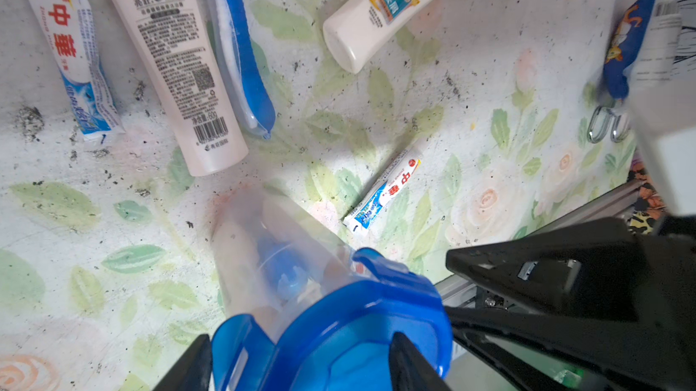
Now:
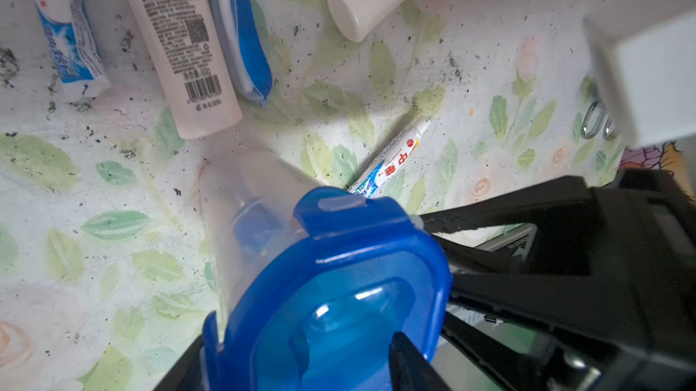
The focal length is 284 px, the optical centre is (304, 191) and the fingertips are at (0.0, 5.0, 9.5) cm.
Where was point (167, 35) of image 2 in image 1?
[177, 85]
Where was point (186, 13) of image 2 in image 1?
[193, 65]
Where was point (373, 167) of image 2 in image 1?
[376, 187]
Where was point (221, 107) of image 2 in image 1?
[228, 145]
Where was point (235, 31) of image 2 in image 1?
[238, 75]
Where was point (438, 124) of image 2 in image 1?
[439, 141]
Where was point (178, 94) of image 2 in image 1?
[187, 137]
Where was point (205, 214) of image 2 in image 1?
[217, 244]
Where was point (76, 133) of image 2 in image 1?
[95, 177]
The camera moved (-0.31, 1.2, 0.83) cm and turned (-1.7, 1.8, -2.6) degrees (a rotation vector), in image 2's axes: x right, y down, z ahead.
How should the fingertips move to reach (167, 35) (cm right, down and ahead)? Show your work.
In image 1: (177, 85)
Lens distortion: small
With the camera's turn undone = (177, 85) rotated by (1.7, -1.8, 2.6) degrees = (170, 68)
Shift in y = 68 - 35 = 33 px
Pixels from centre = 68 - 191 = -123 px
Depth = (focal length × move down - pixels from centre × move ahead) / shift = (284 × 1.2 - (-123) × 0.83) / 33 = (340.8 - (-102.09)) / 33 = 442.89 / 33 = 13.4 cm
Right of the camera ≈ -6.4 cm
Down from the camera ≈ -6.9 cm
Offset = (right, down, depth) - fingertips = (-6.4, -6.9, 13.4) - (0.0, 5.0, 9.5) = (-6.4, -11.9, 3.9) cm
Between the fingers? no
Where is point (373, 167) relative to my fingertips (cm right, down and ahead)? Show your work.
In image 1: (376, 187)
Lens distortion: small, but non-square pixels can throw off triangulation
Estimated depth ≈ 24.6 cm
Right of the camera = (x - centre x) × depth / focal length = (373 - 304) × 24.6 / 284 = 6.0 cm
Down from the camera = (y - centre y) × depth / focal length = (167 - 191) × 24.6 / 284 = -2.1 cm
Offset = (right, down, depth) - fingertips = (6.0, -2.1, 24.6) - (0.0, 5.0, 9.5) = (6.0, -7.1, 15.1) cm
Between the fingers? no
